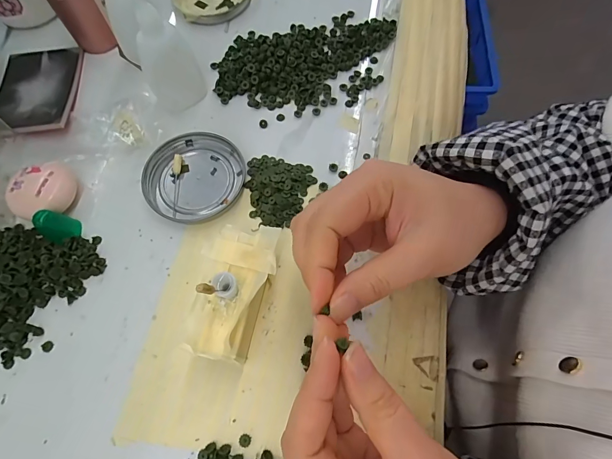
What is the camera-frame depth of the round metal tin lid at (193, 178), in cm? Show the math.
Edge pixels: (141, 176), (246, 176)
Physical size across the view ≈ 8.4 cm
Size in pixels = 246 − 141 = 105 px
Focal length ≈ 360 px
Depth = focal length × physical size / size in pixels = 360 × 8.4 / 105 = 28.8 cm
